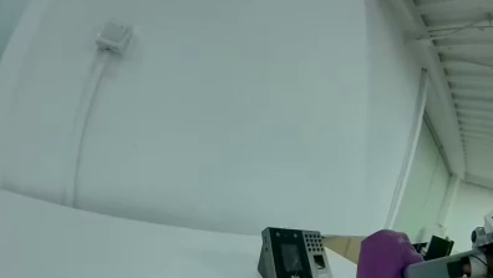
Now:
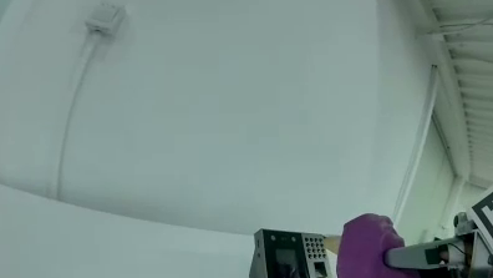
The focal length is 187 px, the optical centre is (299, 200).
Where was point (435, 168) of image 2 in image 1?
[429, 168]
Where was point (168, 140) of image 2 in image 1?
[177, 150]
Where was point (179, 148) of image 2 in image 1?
[187, 158]
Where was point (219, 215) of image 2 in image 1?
[225, 218]
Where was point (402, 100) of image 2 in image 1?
[393, 104]
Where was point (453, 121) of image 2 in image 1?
[445, 121]
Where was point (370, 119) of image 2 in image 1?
[362, 123]
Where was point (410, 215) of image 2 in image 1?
[406, 214]
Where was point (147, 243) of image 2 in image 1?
[164, 244]
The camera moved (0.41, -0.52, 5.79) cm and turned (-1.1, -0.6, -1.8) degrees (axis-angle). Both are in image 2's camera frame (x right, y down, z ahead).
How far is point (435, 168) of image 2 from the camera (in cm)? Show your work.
Same point in image 1: (429, 168)
Lens distortion: too large to triangulate
Depth ≈ 253.3 cm
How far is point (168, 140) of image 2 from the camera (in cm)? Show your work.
Same point in image 1: (177, 150)
Lens distortion: too large to triangulate
Depth ≈ 47.3 cm
